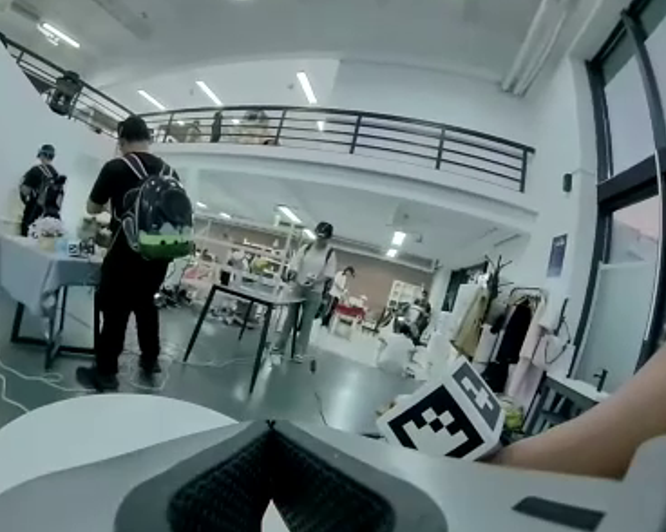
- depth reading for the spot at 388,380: 382 cm
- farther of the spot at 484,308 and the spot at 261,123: The spot at 261,123
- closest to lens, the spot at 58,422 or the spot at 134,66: The spot at 58,422
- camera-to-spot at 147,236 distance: 120 cm
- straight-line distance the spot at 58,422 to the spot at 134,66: 975 cm
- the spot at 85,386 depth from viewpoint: 119 cm
